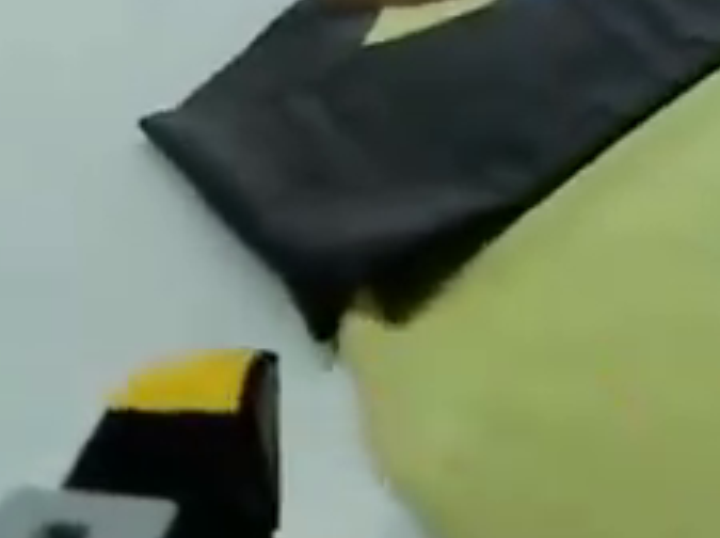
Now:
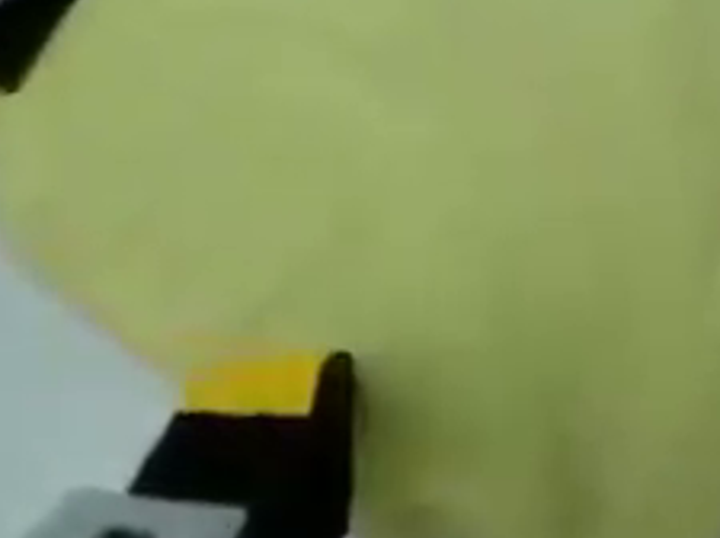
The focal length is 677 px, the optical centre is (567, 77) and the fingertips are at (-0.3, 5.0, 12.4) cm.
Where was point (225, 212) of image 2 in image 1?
out of view
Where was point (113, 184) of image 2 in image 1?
[541, 489]
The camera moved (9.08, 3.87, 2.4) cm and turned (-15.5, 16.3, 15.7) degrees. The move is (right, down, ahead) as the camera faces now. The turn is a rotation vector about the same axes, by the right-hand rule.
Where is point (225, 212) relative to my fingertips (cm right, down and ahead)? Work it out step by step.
Match in image 1: out of view, so can't triangulate
Depth by eye ≈ 14.4 cm
Right of the camera ≈ -8.1 cm
Down from the camera ≈ 3.2 cm
From the fingertips = (right, down, depth) - fingertips = (-8.1, 3.2, 14.4) - (-0.3, 5.0, 12.4) = (-7.8, -1.8, 2.0) cm
Is that point where the fingertips would close? no
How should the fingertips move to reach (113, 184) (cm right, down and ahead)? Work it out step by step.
Match in image 1: (541, 489)
Lens distortion: too large to triangulate
Depth by eye ≈ 14.7 cm
Right of the camera ≈ -11.9 cm
Down from the camera ≈ 2.8 cm
From the fingertips = (right, down, depth) - fingertips = (-11.9, 2.8, 14.7) - (-0.3, 5.0, 12.4) = (-11.6, -2.2, 2.3) cm
Is that point where the fingertips would close? no
